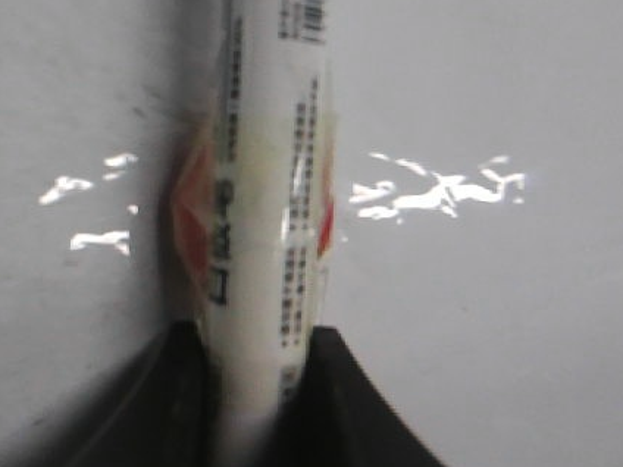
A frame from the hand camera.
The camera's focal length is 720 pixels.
Q: The spot at (619, 364) vs the spot at (538, 6): is the first one farther from the camera?
A: yes
Q: nearer the camera? the spot at (622, 165) or the spot at (218, 188)
A: the spot at (218, 188)
Q: Looking at this photo, would you say the spot at (344, 11) is nearer to the camera than the spot at (539, 226)?
A: yes
